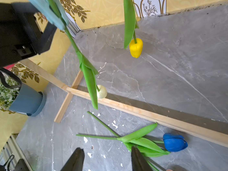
Prompt: Distance the end effector must still advance to draw even with the blue tulip at (x=174, y=143) in inches?
Response: 3.7 inches

Prompt: Is the blue tulip at (x=174, y=143) right of the gripper or left of it?
Response: right

